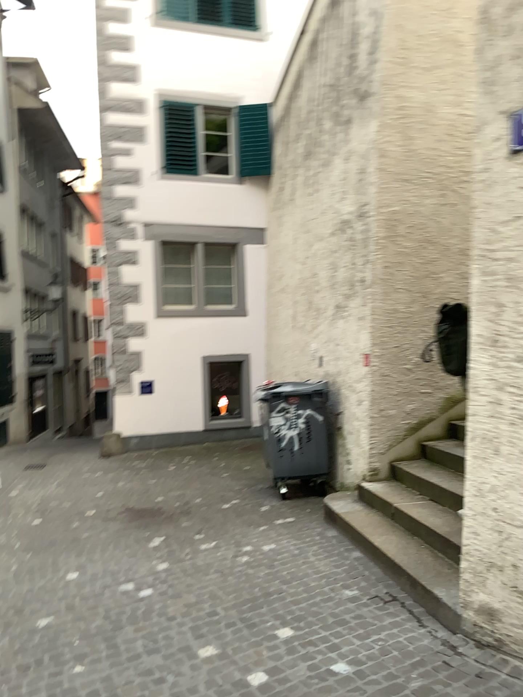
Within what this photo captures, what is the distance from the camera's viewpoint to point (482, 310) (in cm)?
312

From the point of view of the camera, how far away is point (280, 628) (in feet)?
11.4

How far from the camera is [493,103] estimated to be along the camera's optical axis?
311cm

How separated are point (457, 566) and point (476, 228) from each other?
216 centimetres

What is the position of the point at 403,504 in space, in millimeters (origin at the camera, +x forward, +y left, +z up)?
(4895, -1188, -1330)

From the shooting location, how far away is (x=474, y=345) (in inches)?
124

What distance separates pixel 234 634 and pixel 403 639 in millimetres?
990

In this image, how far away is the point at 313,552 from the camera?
4.68 meters

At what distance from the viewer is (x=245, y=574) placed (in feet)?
14.3

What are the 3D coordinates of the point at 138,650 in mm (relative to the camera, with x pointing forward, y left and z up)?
(3416, 730, -1796)

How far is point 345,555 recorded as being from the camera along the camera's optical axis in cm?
458

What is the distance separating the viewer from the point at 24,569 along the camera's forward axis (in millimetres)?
4938

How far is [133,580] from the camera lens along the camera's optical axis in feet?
14.6

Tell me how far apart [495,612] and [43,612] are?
297 cm

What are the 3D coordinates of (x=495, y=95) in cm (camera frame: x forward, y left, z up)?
(310, -125, 135)
